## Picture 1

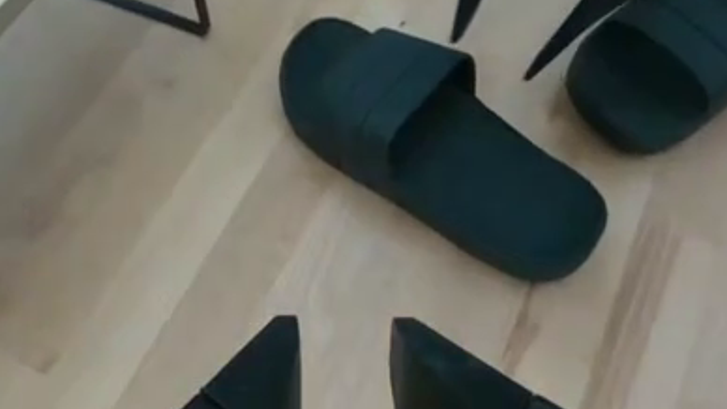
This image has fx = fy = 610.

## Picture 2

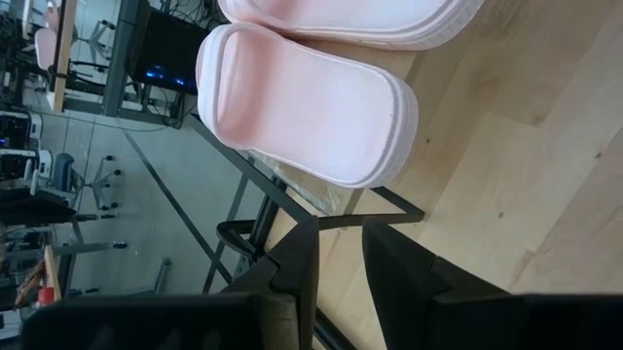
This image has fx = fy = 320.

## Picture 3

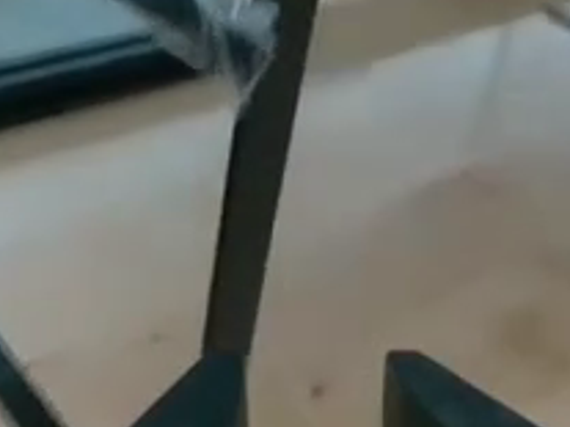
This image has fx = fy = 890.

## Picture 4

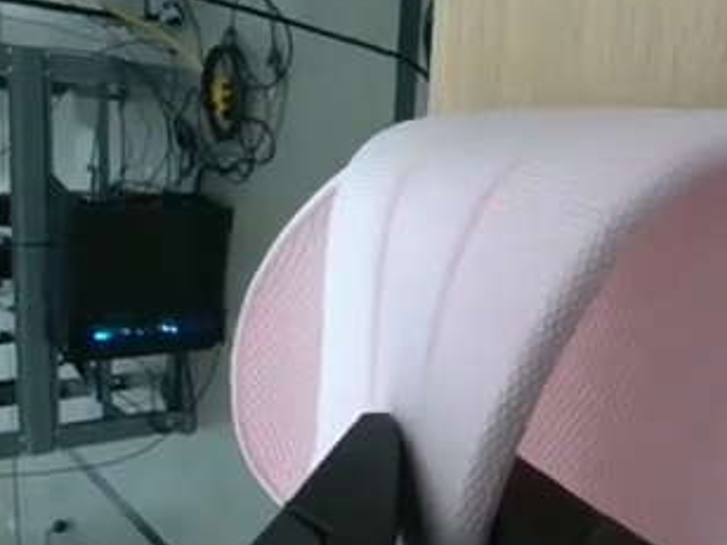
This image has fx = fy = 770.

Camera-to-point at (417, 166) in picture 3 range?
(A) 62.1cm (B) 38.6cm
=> B
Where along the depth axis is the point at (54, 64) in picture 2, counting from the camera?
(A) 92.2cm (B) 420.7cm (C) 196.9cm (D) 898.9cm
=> C
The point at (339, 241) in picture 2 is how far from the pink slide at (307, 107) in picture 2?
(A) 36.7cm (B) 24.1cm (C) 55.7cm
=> B
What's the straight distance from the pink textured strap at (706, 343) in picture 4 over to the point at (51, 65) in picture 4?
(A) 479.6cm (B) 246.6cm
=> B
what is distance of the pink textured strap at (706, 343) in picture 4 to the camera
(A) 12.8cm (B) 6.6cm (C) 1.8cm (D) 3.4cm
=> A
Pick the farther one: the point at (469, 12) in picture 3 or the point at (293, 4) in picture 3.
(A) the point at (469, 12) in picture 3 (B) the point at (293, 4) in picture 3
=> A
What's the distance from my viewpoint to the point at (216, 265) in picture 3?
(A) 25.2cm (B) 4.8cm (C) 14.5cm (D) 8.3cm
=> C
